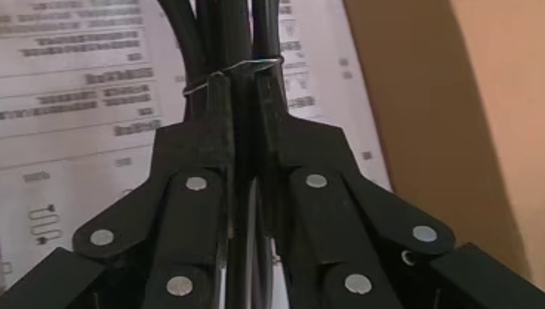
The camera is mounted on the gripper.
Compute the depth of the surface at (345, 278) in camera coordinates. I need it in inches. 3.7 in.
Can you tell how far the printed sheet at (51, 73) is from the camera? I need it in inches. 8.4 in.
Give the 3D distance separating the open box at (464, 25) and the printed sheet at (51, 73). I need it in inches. 6.2 in.
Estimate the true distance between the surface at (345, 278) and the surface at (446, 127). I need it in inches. 7.3 in.
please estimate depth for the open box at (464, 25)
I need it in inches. 10.2 in.
